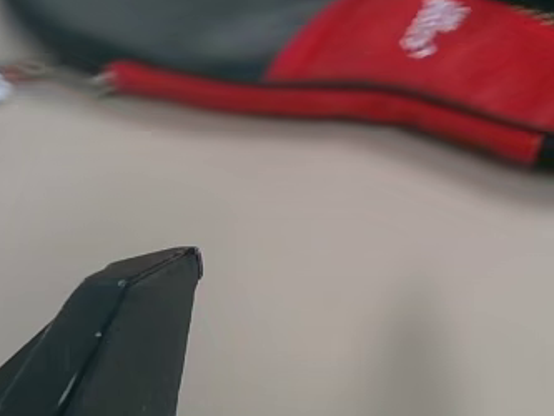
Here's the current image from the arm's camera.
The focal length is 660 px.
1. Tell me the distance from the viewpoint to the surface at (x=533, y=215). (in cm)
about 19.6 centimetres
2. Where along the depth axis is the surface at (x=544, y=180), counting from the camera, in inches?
about 8.1 inches
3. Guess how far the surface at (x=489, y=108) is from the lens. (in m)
about 0.205 metres
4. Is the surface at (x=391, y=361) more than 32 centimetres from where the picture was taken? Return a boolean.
false
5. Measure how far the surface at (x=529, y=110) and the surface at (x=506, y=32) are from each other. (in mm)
about 39 millimetres
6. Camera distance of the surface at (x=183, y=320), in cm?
about 10.0 centimetres
